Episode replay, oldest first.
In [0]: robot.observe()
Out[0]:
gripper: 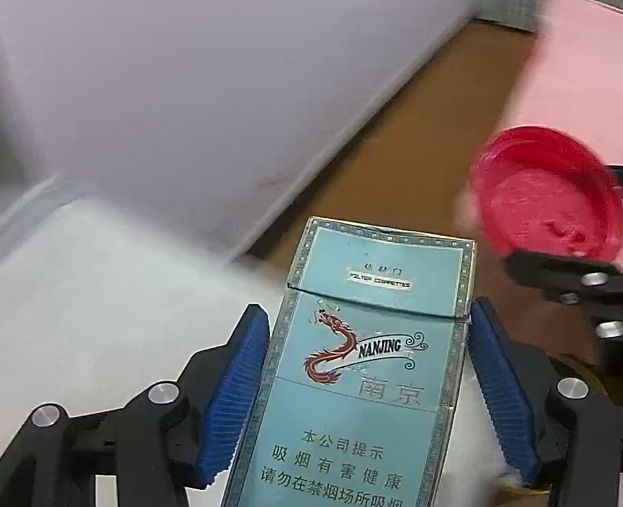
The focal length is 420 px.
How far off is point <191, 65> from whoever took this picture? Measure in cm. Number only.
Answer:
71
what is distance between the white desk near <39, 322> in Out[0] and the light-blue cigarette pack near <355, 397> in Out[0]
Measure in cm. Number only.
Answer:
26
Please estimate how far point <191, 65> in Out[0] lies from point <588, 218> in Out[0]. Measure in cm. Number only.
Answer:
72
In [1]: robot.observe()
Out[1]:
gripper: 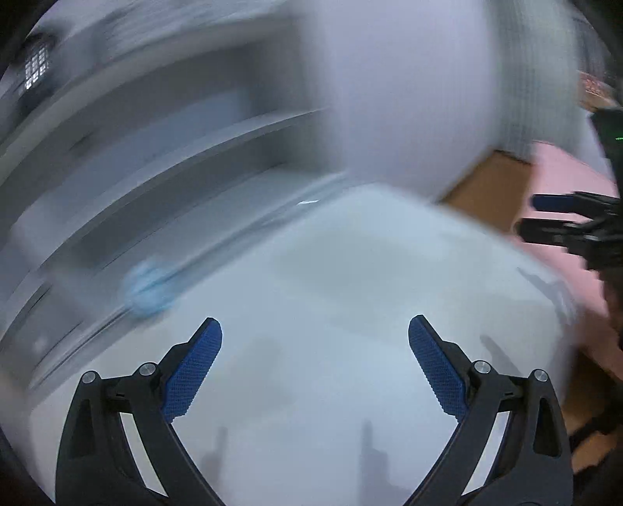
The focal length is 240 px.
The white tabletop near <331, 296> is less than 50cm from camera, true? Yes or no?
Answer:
Yes.
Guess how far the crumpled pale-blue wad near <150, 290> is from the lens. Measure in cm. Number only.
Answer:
22
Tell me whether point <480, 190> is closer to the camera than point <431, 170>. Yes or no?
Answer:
No.
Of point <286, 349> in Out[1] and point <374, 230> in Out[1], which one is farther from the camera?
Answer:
point <374, 230> in Out[1]
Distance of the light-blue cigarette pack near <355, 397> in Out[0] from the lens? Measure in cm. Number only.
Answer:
11
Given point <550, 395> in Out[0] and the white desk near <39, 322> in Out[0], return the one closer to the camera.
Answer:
point <550, 395> in Out[0]
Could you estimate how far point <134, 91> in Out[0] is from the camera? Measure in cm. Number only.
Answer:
62
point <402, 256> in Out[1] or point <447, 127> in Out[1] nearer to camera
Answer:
point <402, 256> in Out[1]
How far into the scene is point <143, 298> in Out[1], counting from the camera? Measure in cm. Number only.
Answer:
21
